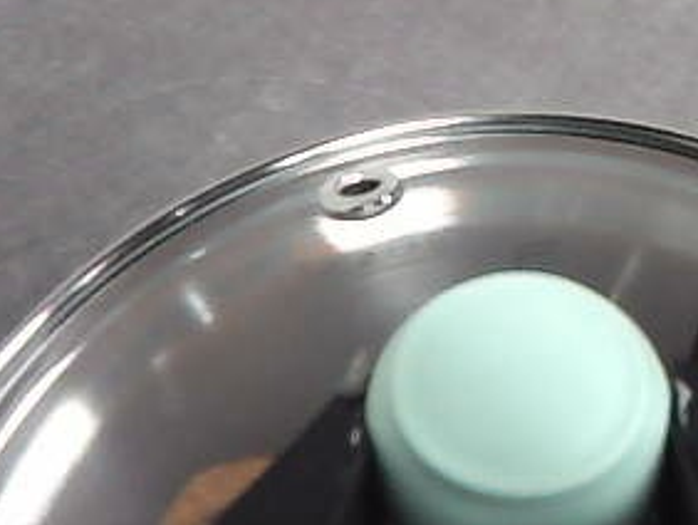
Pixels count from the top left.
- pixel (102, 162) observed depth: 39.5 centimetres
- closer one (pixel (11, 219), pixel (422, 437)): pixel (422, 437)
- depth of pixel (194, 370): 18.1 centimetres
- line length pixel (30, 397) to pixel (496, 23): 28.9 centimetres
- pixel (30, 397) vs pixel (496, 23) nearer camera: pixel (30, 397)
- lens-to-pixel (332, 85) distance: 40.6 centimetres
